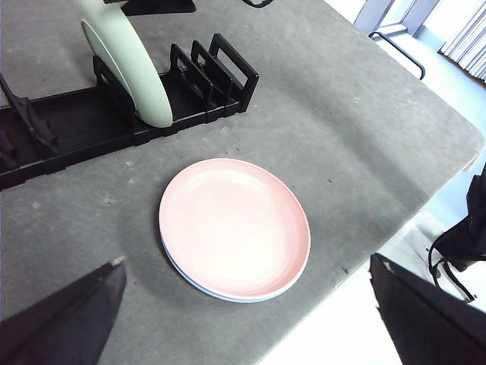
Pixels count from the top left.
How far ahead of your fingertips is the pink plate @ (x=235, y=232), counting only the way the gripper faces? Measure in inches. Something like 11.9 in.
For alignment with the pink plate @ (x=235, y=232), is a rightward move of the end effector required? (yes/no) no
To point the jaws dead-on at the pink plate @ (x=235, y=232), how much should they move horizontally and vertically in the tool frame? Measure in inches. The gripper should go 0.7 in to the left and 6.0 in down.
